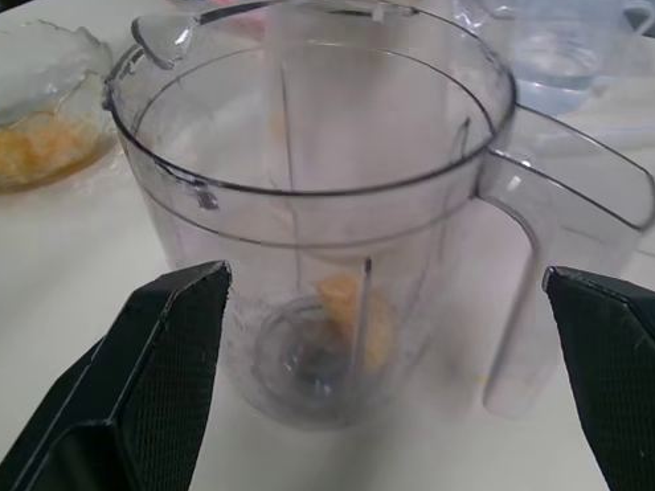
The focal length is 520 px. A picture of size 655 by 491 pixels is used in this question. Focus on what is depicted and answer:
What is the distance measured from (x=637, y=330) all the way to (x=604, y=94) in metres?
0.497

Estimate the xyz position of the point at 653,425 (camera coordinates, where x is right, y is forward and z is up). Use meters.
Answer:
(0.042, 0.066, -0.023)

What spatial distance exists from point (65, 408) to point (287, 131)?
0.201 metres

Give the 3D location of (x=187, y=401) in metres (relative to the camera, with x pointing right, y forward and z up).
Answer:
(-0.020, 0.076, -0.023)

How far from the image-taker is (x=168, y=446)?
69 millimetres

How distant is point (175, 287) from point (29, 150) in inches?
13.92

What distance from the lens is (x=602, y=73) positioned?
48.5 centimetres

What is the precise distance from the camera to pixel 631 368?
70mm

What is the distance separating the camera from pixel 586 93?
47.9 cm

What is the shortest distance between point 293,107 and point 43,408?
19.9 cm

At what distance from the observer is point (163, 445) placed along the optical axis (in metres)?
0.068

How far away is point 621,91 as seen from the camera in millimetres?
491

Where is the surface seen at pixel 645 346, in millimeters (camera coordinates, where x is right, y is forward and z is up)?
(42, 68, -13)

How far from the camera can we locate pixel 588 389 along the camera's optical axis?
0.275 ft

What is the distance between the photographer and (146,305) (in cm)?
7.3

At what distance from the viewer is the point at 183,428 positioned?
0.247 ft

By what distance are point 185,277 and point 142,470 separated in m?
0.034

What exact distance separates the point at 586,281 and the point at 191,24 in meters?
0.169
